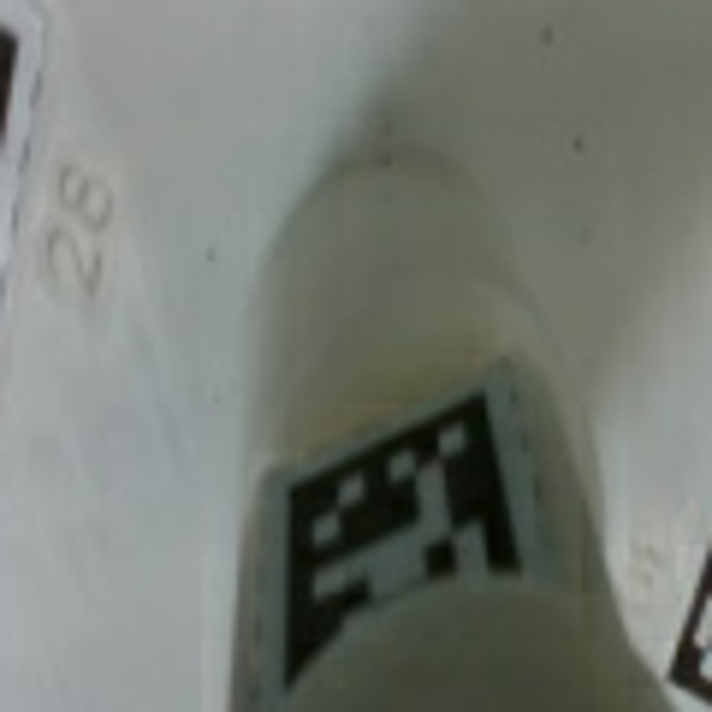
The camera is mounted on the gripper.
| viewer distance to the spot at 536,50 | 12.3 cm |
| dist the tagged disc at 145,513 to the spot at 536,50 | 6.4 cm |
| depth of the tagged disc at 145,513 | 13.1 cm |
